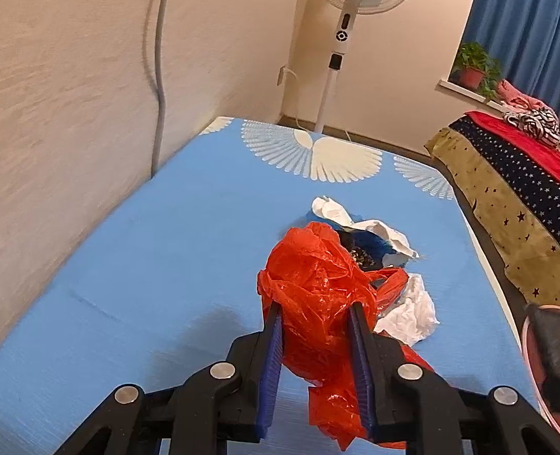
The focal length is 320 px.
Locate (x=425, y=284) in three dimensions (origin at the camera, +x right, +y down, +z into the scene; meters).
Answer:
(0.158, 0.062, 0.320)

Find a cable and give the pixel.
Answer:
(158, 49)

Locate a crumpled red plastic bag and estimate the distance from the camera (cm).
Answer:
(318, 287), 11.5 cm

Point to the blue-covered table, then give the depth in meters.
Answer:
[136,282], 0.255 meters

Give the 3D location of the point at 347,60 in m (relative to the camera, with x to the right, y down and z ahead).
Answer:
(0.304, -0.800, 1.359)

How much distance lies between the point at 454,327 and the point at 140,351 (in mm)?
281

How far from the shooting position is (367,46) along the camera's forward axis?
1303mm

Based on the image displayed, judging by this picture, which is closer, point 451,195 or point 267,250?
point 267,250

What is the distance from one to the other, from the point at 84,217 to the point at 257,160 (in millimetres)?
284

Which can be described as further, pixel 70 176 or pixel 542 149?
pixel 542 149

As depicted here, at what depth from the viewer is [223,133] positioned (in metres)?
0.548

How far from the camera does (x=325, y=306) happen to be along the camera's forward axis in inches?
4.39

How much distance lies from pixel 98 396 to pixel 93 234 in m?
0.168

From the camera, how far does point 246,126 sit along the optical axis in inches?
23.04

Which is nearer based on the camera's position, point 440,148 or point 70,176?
point 70,176

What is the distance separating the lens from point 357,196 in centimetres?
46.0

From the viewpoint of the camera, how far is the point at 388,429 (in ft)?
0.196

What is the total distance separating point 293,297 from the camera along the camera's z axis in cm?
11.4

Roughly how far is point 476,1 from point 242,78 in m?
1.989

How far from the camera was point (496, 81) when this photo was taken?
1.523 m
